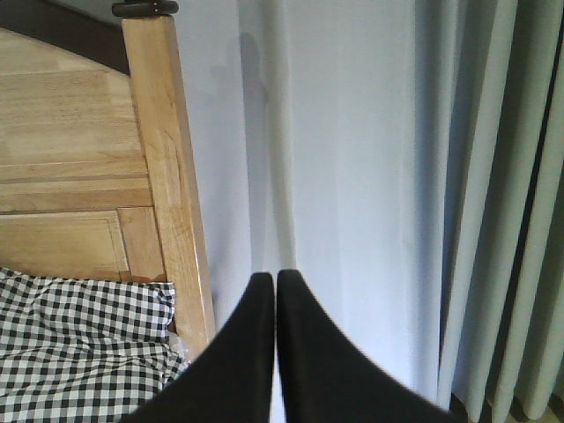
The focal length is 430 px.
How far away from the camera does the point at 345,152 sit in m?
0.794

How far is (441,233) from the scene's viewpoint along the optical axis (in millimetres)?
901

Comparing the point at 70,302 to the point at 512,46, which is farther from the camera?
the point at 512,46

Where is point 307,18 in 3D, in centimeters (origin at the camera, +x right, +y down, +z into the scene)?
(5.6, -28.1, 71.0)

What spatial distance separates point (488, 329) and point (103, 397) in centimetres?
82.4

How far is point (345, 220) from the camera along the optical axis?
32.60 inches

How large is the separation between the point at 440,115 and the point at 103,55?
0.589m

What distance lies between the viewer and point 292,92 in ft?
2.346

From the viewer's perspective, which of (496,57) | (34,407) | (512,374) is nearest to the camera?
(34,407)

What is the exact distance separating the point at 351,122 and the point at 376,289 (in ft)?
1.069

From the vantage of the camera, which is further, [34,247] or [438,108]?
[438,108]

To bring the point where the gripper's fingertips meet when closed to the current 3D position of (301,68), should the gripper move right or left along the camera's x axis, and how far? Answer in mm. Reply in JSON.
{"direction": "right", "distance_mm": 47}

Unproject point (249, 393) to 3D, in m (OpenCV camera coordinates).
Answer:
(-0.003, 0.030, 0.066)

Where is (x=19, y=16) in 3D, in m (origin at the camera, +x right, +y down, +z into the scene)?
(-0.360, -0.251, 0.625)

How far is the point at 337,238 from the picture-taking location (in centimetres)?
83.5

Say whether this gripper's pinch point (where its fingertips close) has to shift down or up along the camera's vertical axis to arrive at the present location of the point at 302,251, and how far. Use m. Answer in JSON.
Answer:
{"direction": "down", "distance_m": 0.075}

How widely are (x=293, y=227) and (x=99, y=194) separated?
0.329m

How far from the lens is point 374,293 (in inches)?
33.61

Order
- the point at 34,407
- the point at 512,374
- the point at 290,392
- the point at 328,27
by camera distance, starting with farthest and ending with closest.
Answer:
the point at 512,374 > the point at 328,27 > the point at 34,407 > the point at 290,392

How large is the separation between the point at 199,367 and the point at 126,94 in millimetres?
641

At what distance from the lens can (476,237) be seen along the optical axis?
3.019ft

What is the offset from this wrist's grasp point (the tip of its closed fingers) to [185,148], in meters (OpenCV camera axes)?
(-0.139, -0.101, 0.570)

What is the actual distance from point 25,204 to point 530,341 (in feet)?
3.683

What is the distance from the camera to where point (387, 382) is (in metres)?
0.070

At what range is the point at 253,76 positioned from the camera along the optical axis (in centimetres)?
76.3

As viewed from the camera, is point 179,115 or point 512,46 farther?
point 512,46

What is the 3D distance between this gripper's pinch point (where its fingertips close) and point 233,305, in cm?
77.7
